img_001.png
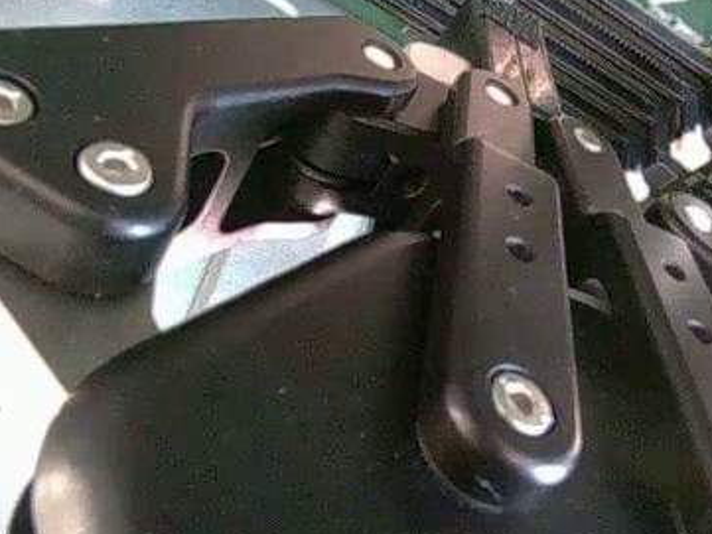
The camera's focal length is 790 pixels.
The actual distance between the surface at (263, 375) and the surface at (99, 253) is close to 2 cm.
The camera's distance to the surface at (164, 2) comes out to 18 cm.
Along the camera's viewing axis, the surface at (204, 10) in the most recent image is 19 cm out.
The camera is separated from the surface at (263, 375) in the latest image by 6 cm.
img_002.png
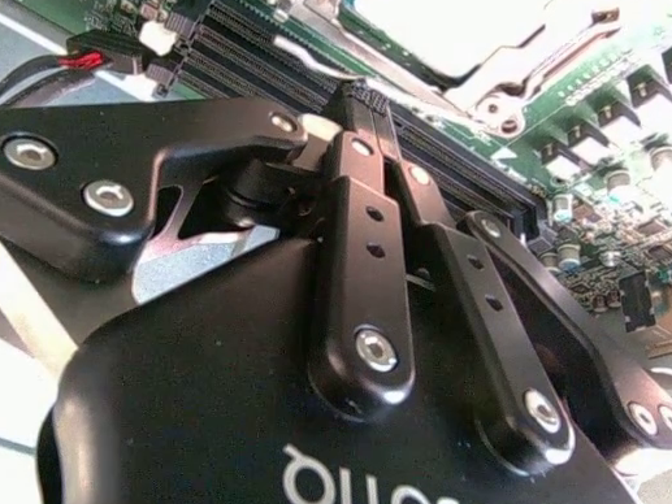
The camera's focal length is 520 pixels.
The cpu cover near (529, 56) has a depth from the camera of 14 cm.
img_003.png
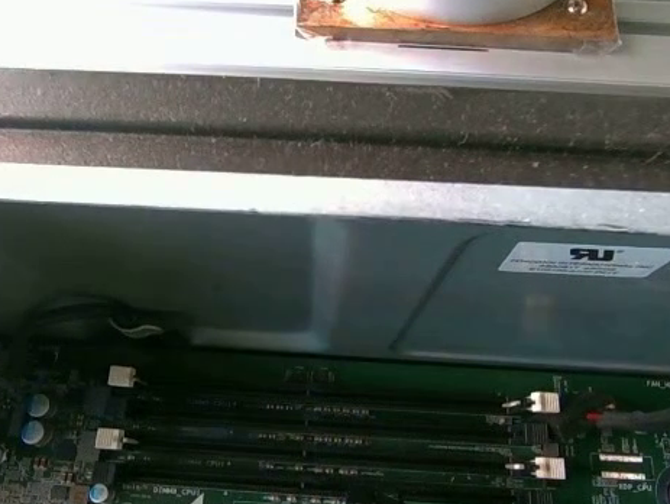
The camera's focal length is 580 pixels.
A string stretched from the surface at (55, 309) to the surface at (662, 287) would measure 16 cm.
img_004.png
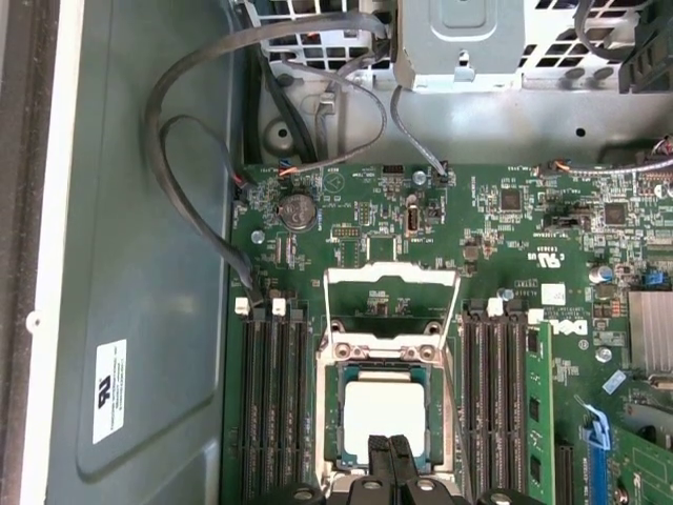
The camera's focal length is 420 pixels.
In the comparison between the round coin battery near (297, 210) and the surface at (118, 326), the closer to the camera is the surface at (118, 326).
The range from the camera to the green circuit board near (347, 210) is 25 cm.
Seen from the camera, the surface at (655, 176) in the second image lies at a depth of 18 cm.
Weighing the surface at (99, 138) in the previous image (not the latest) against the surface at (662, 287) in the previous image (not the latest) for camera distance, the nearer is the surface at (99, 138) in the previous image (not the latest).
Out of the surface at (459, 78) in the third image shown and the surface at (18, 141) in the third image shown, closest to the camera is the surface at (18, 141) in the third image shown.
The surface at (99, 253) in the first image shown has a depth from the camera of 7 cm.
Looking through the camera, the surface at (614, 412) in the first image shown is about 7 cm away.
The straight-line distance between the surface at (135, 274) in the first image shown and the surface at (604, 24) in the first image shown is 15 cm.
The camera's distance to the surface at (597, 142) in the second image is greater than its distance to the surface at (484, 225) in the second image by 5 cm.
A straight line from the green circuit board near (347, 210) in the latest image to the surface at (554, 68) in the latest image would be 15 cm long.
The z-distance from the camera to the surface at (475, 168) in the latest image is 24 cm.
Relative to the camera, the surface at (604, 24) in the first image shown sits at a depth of 18 cm.
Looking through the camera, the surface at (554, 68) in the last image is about 25 cm away.
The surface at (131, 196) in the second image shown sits 7 cm from the camera.
